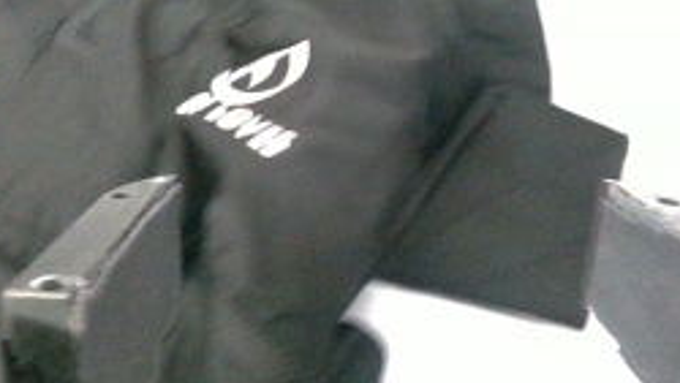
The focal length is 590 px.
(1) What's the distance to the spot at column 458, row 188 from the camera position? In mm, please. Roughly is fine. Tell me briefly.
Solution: Approximately 174 mm.
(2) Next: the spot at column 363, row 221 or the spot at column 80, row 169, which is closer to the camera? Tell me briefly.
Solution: the spot at column 363, row 221
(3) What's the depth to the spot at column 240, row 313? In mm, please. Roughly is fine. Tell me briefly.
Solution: Roughly 169 mm.
